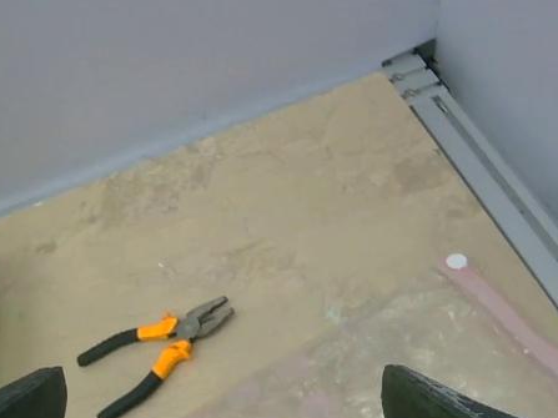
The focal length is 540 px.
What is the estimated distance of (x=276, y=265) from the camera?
48.6 centimetres

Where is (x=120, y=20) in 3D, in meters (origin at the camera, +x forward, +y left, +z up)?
(0.495, 0.146, 0.173)

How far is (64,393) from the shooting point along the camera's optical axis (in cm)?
13.5

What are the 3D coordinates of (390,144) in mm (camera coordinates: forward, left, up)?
(548, -107, 63)

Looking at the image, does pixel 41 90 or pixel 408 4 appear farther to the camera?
pixel 408 4

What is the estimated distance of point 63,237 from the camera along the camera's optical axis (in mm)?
551

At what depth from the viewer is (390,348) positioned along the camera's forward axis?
42.1cm

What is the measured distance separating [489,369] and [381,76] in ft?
1.104

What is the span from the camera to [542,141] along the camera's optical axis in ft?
1.634

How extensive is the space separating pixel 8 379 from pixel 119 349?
0.356ft

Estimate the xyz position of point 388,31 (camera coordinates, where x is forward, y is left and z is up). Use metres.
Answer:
(0.609, -0.116, 0.190)

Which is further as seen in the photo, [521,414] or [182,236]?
[182,236]

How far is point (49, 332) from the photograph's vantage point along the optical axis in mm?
483

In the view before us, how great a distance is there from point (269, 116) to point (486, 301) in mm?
299

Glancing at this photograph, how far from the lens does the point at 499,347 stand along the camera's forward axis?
16.01 inches

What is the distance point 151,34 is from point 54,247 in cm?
23.6

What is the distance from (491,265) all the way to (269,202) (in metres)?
0.204

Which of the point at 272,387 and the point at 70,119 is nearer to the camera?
the point at 272,387

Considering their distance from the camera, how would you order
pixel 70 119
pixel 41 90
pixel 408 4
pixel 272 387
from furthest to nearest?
pixel 408 4 → pixel 70 119 → pixel 41 90 → pixel 272 387

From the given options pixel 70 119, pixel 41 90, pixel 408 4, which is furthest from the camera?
pixel 408 4

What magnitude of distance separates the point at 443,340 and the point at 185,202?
0.278 meters

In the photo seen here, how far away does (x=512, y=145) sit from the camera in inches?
21.19

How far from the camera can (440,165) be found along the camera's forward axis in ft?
1.707
